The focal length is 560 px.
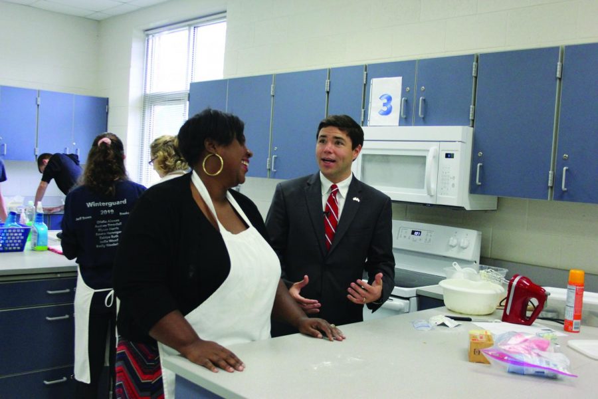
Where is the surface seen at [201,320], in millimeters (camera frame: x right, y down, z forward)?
(-271, 337, 1563)

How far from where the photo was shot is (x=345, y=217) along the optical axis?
2346 millimetres

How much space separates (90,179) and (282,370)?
1711 millimetres

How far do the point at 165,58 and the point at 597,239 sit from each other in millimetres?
4814

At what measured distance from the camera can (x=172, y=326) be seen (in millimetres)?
1452

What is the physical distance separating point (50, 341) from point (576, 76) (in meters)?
2.92

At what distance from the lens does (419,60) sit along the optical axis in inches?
125

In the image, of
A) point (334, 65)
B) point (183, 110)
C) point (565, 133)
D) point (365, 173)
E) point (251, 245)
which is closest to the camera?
point (251, 245)

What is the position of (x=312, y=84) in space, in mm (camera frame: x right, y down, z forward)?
(91, -770, 3758)

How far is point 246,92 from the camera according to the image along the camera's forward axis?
4199 mm

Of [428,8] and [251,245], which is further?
[428,8]

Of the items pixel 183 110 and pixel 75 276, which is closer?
pixel 75 276

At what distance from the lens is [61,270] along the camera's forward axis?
116 inches

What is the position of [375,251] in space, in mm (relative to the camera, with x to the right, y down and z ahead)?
(320, 217, 2365)

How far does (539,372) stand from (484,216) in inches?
74.5

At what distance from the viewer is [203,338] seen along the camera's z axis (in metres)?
1.58

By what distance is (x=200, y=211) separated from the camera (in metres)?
1.60

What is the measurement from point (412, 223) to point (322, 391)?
2.23 m

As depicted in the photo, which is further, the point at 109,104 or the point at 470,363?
the point at 109,104

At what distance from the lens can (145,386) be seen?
5.59 feet

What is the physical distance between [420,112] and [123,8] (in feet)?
14.3

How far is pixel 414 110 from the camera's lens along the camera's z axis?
10.5ft

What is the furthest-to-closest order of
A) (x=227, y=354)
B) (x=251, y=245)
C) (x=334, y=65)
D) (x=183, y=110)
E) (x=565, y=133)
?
1. (x=183, y=110)
2. (x=334, y=65)
3. (x=565, y=133)
4. (x=251, y=245)
5. (x=227, y=354)
